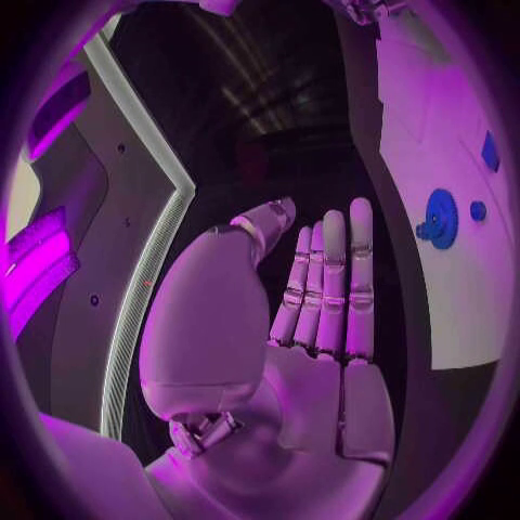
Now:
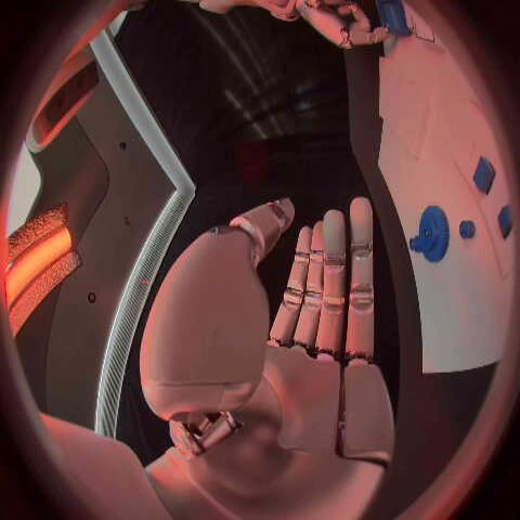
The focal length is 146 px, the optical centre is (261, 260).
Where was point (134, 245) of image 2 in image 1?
[136, 247]
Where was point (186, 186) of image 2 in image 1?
[186, 186]
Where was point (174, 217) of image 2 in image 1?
[174, 217]
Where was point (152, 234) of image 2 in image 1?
[153, 235]
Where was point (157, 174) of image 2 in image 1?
[157, 176]
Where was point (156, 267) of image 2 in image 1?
[158, 267]
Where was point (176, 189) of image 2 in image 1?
[175, 189]
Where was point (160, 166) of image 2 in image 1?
[160, 167]
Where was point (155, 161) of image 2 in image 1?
[154, 163]
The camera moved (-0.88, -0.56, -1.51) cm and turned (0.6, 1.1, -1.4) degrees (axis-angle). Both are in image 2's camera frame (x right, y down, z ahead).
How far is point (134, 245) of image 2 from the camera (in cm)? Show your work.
In image 1: (136, 247)
Lens distortion: too large to triangulate
Estimated depth ≈ 124.1 cm
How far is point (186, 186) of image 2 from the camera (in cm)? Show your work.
In image 1: (186, 186)
Lens distortion: too large to triangulate
Estimated depth ≈ 162.7 cm
